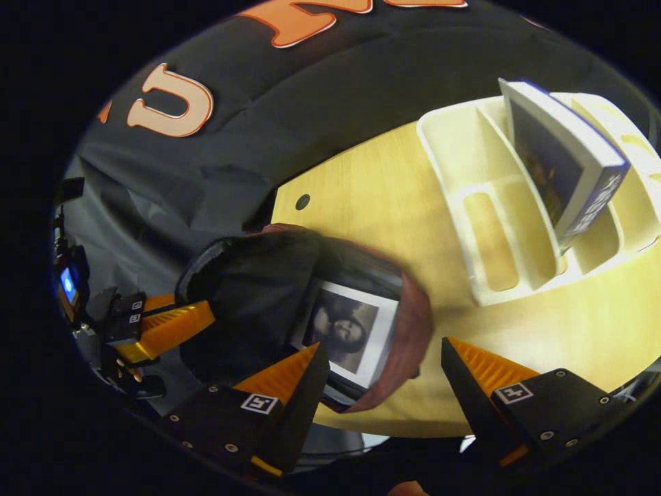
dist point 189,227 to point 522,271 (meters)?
0.764
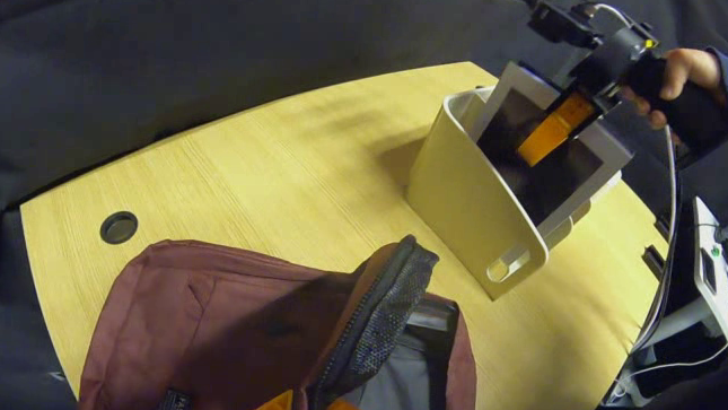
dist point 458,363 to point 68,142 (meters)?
0.611
